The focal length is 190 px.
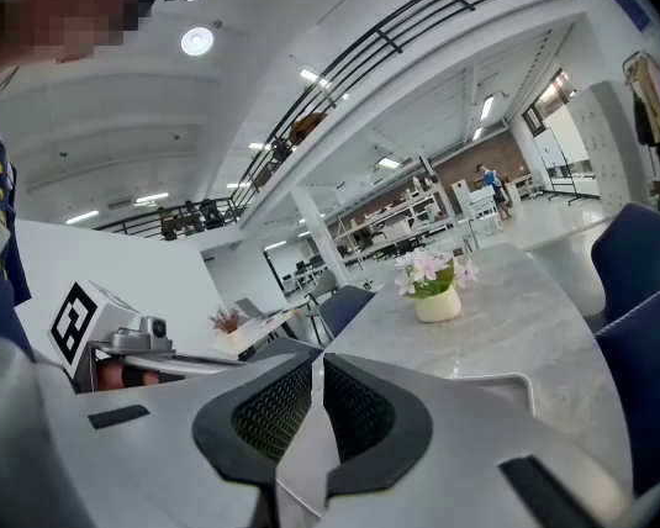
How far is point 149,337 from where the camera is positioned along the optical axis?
12.3 cm

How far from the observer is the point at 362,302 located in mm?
905

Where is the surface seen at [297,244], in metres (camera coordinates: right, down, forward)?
(-0.948, -0.568, 5.431)

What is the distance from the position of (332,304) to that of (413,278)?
50.8 cm

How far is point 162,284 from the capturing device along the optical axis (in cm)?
189.9

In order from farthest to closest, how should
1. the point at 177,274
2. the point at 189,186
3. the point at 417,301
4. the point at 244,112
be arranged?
the point at 189,186 → the point at 244,112 → the point at 177,274 → the point at 417,301

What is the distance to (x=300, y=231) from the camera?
5105 millimetres

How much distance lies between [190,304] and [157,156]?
410.3cm

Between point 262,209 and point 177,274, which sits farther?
point 262,209

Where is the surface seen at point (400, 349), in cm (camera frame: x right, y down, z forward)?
(17.9, 21.5, 43.3)

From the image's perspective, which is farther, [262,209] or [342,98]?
[262,209]

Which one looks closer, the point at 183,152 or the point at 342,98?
the point at 342,98

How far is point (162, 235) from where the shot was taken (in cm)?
313.7

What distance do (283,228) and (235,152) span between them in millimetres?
2420

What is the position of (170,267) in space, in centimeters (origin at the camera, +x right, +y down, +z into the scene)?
(-220.6, 4.0, 207.5)

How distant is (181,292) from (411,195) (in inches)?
138.86

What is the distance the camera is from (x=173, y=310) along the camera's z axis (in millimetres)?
1894

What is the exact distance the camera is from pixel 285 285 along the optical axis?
17.129ft

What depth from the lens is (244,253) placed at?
493.5cm

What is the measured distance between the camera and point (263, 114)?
3.286 metres

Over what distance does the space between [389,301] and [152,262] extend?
2.866 m

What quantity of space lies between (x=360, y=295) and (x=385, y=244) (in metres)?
1.914

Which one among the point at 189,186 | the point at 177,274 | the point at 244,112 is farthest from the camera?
the point at 189,186
